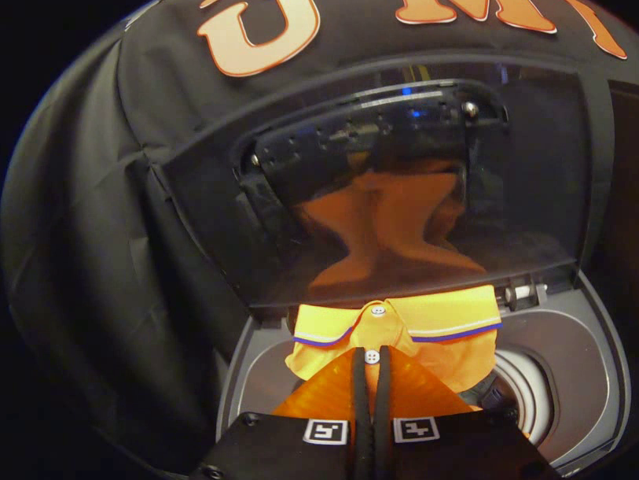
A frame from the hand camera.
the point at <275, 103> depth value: 20 inches
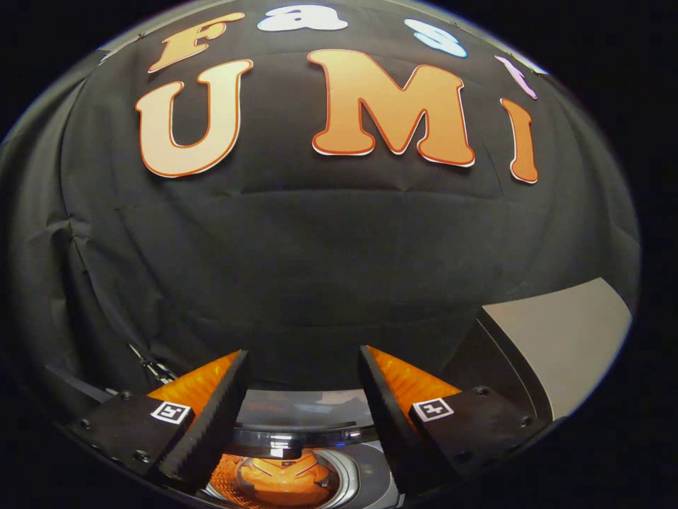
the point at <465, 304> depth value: 24 inches
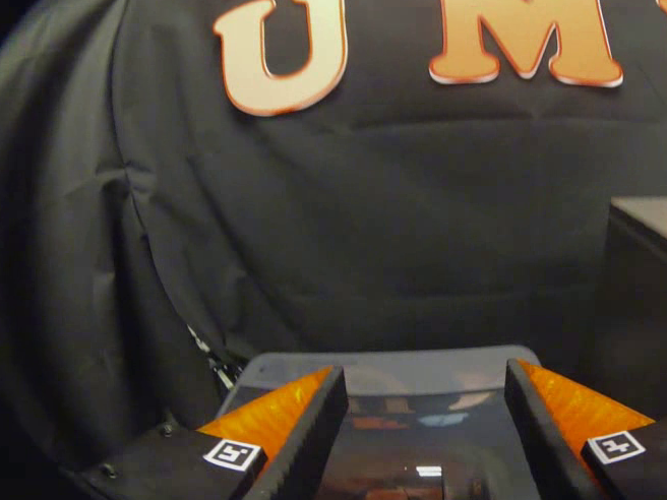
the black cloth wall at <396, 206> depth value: 24 inches
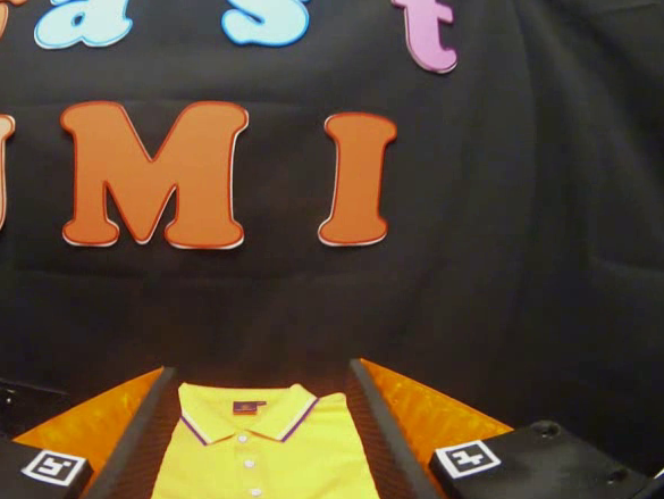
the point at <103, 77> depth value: 22 inches
